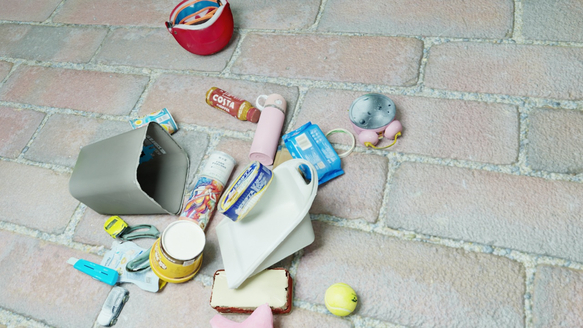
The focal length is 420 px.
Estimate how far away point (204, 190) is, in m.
1.01
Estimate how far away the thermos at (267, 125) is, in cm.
111.1
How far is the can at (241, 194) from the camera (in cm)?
96.3
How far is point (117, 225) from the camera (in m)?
1.04
